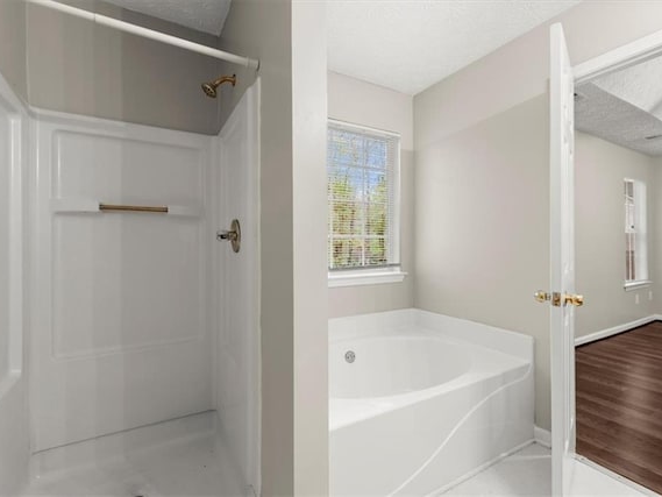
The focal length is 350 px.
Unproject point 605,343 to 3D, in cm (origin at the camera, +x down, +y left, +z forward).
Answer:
(110, -316, 394)

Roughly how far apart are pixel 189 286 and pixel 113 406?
706 millimetres

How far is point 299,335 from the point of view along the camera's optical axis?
106 centimetres

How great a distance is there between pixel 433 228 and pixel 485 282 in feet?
1.97

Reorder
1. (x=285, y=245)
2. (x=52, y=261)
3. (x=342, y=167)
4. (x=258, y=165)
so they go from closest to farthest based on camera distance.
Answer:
1. (x=285, y=245)
2. (x=258, y=165)
3. (x=52, y=261)
4. (x=342, y=167)

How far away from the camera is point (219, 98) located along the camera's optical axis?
84.8 inches

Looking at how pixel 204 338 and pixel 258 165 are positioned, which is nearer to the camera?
pixel 258 165

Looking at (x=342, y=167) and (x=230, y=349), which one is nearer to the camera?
(x=230, y=349)

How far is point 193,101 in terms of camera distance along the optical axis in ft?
6.86

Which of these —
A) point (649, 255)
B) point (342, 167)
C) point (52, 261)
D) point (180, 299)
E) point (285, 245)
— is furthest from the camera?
point (649, 255)

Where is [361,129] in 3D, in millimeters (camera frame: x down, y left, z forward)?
(-891, -229, 2609)

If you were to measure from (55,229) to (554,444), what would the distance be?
2.48 meters

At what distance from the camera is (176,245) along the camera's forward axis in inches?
79.7

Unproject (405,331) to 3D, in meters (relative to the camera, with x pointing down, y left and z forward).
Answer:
(0.65, -0.59, 2.73)

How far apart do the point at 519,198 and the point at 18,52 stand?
264cm

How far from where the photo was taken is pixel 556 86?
1.44 meters

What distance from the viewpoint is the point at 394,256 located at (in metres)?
2.79

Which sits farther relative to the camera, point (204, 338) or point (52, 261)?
point (204, 338)

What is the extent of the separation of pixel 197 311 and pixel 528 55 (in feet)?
8.15

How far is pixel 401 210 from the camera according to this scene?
2810 millimetres

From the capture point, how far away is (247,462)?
144 cm

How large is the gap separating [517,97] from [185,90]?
2001mm

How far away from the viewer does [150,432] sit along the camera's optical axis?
6.20 ft
